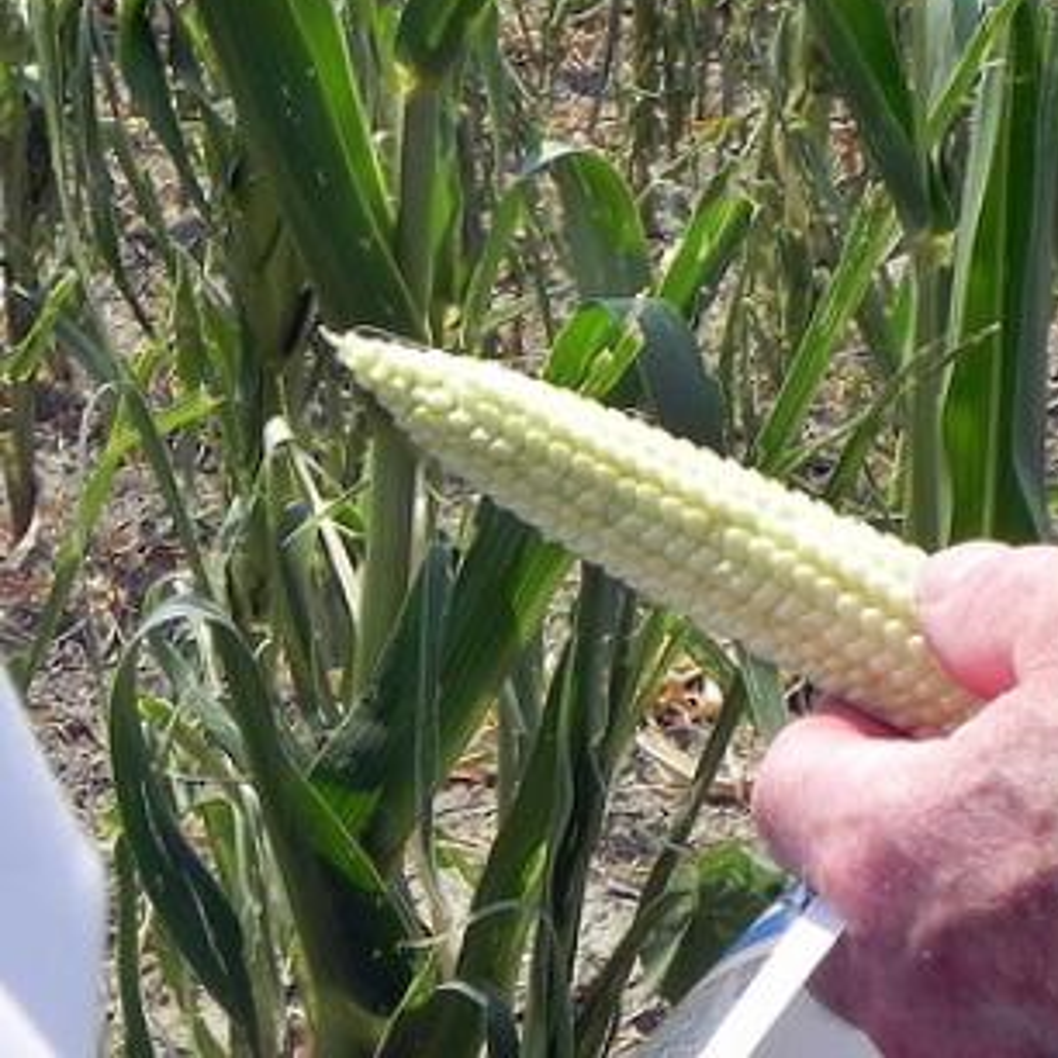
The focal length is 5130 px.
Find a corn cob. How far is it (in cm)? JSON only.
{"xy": [679, 523], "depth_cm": 122.4}
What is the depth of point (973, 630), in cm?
119.5
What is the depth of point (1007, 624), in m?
1.189
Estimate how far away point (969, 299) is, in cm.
148.6
